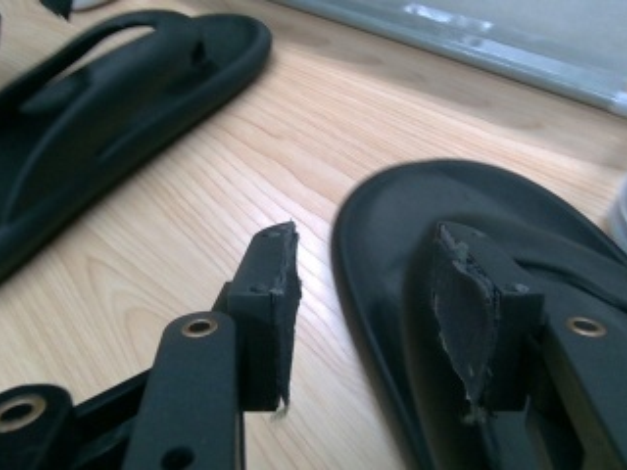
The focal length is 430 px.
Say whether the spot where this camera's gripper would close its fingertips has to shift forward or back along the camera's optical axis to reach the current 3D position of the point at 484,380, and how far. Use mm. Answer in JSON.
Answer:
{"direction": "back", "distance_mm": 36}

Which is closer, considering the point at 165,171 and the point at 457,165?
the point at 457,165

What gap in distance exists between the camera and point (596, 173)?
209 mm

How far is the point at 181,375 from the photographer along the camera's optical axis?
0.201 ft

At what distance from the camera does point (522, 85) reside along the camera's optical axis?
0.255 meters

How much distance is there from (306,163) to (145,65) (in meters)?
0.105

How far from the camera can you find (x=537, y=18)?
0.284 meters

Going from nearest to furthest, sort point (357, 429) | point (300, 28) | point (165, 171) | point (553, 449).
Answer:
point (553, 449), point (357, 429), point (165, 171), point (300, 28)

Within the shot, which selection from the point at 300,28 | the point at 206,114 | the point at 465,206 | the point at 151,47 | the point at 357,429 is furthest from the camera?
the point at 300,28

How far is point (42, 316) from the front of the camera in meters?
0.221

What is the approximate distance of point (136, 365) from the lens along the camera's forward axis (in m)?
0.195

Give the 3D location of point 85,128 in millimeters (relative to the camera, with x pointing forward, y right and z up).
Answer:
(231, -122, 57)

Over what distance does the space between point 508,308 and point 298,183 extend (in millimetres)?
180

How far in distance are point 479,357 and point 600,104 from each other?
0.220 meters

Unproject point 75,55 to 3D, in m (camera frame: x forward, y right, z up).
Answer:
(0.267, -0.147, 0.111)

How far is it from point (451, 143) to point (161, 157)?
179 millimetres

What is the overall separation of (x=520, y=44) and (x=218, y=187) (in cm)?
21.5

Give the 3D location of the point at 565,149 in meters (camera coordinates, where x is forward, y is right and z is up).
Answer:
(0.221, 0.135, 0.046)

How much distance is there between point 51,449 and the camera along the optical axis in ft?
0.175

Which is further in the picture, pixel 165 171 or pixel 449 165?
pixel 165 171

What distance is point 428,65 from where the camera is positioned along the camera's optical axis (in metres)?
0.282

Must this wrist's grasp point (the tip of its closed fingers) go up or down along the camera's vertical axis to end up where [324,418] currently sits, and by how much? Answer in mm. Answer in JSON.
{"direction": "down", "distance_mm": 63}

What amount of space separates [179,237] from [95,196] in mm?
73

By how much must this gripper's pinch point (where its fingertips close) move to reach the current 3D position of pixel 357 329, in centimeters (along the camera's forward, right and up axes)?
(6.8, 0.5, -3.2)

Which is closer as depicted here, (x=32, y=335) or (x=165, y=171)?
(x=32, y=335)

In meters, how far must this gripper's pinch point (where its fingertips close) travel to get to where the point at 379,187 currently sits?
0.116

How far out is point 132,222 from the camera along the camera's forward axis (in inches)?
9.74
